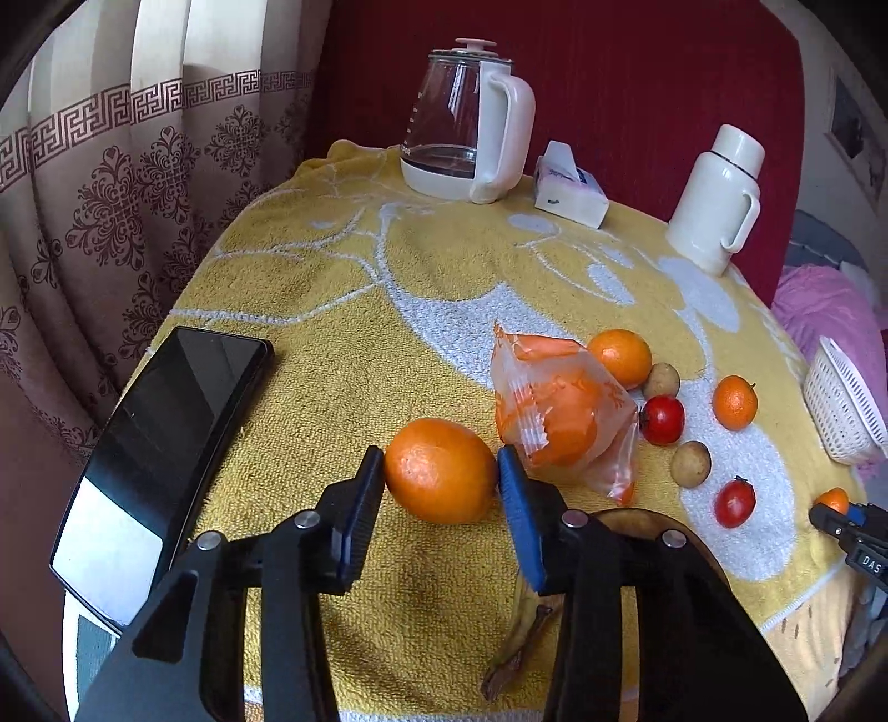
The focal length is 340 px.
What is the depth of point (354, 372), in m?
0.173
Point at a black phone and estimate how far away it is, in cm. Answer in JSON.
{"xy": [161, 461], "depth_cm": 10.6}
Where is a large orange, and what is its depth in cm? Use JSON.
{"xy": [442, 471], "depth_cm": 10.4}
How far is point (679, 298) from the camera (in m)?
0.299
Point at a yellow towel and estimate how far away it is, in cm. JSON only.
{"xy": [356, 266], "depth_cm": 23.4}
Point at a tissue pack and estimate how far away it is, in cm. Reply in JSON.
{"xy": [569, 189], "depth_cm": 35.9}
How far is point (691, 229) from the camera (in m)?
0.388
